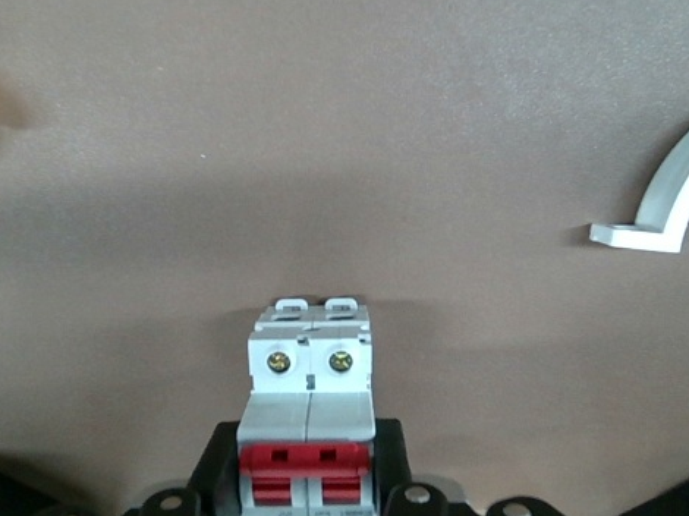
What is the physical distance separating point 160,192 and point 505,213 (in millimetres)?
121

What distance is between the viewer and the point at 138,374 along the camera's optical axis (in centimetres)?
21.4

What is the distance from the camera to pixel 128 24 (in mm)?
188

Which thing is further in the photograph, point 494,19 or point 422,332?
point 422,332

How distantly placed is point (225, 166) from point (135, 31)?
0.177 ft

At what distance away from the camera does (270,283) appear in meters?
0.205

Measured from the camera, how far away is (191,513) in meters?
0.113

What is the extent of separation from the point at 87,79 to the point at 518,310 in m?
0.171

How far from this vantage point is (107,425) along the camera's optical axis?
219 mm

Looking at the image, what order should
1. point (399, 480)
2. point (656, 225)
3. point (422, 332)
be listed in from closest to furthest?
point (399, 480)
point (656, 225)
point (422, 332)

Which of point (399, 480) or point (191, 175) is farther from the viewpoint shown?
point (191, 175)

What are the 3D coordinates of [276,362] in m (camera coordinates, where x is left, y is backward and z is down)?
(0.020, -0.163, 0.030)

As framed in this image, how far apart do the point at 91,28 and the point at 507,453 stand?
21.2cm

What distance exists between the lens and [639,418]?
0.209m

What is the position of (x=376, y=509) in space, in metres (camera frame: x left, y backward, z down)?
(-0.008, -0.145, 0.064)

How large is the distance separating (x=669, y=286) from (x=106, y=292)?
202mm

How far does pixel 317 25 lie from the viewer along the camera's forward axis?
0.186 m

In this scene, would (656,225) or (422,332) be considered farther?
(422,332)

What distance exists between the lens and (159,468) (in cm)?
22.1

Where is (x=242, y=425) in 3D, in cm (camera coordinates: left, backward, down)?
(2.6, -14.8, 4.3)

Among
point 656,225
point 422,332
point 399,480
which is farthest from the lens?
point 422,332

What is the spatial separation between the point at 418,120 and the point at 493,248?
0.051 metres

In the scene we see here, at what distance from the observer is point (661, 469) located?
0.213 meters
